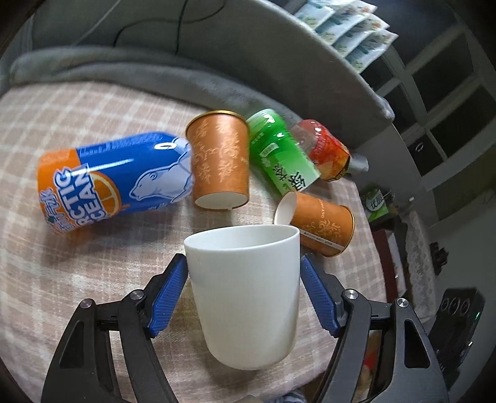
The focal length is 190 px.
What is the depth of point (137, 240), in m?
0.144
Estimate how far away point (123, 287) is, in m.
0.119
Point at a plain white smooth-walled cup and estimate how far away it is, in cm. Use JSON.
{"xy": [248, 294], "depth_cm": 8.6}
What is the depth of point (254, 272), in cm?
8.5
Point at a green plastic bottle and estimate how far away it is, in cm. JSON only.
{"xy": [282, 152], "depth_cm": 22.4}
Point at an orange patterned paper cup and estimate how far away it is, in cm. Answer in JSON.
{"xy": [220, 161], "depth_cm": 15.9}
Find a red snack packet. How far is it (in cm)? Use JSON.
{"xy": [322, 149], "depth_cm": 25.3}
